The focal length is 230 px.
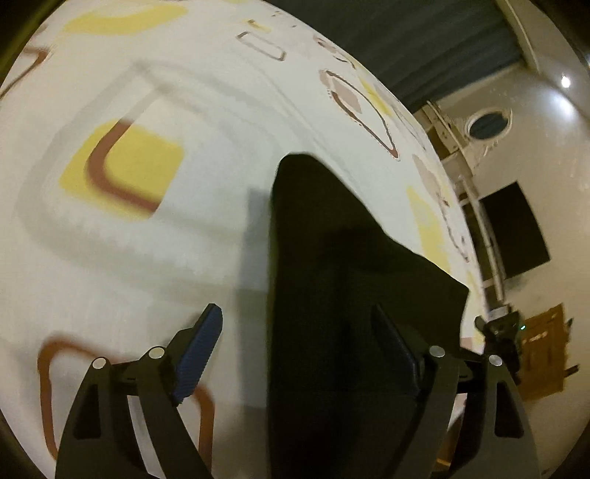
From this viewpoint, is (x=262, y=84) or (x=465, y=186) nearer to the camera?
(x=262, y=84)

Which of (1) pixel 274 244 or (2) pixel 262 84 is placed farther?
(2) pixel 262 84

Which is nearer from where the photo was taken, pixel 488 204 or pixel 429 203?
pixel 429 203

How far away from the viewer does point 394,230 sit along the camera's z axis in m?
0.307

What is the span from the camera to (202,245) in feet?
0.437

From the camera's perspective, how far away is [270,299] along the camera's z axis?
14.8 cm

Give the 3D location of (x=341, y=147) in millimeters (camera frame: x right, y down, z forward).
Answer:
(64, -143, 300)

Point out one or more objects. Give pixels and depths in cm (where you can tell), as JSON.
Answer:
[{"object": "dark screen", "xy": [513, 228]}, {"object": "patterned bedsheet", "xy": [207, 122], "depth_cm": 16.9}, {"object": "black pants", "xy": [332, 280], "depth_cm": 15.3}]

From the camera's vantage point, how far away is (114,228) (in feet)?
0.327

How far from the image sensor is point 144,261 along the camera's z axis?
0.349ft

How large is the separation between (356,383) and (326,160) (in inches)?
9.32

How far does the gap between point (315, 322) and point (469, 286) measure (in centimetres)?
69.6

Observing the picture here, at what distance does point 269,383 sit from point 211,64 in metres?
0.339

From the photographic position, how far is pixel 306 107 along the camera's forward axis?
288 millimetres

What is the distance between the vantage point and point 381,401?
11.2 cm

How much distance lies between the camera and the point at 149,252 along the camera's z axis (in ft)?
0.361

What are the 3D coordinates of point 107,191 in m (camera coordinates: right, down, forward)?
(-0.119, -0.034, 0.101)

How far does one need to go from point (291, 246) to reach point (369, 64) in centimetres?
302.7
